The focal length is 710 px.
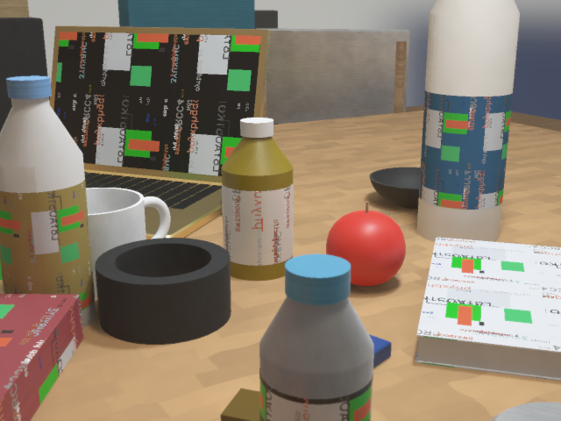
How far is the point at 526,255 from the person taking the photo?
2.110 feet

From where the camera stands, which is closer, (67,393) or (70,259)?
(67,393)

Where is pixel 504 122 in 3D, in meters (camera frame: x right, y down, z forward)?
(0.225, -0.088, 0.707)

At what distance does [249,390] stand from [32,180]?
0.727 ft

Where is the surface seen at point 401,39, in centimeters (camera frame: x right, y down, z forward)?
(32.4, -45.7, 187.9)

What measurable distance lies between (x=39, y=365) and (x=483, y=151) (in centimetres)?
46.7

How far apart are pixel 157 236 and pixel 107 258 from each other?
12.1 centimetres

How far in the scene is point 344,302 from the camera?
319mm

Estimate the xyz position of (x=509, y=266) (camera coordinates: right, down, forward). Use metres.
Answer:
(0.201, 0.049, 0.618)

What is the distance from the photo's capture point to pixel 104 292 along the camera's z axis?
53.2 cm

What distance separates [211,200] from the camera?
2.809 feet

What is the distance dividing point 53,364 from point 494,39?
48.9 centimetres

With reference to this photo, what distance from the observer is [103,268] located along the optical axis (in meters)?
0.541

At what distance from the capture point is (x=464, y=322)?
0.511 metres

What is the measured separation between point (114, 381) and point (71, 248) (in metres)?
0.111

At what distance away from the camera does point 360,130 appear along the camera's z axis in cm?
138.1

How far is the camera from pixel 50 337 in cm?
46.3

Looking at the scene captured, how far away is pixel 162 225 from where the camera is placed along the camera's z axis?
0.683 metres

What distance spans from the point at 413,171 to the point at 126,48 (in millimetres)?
430
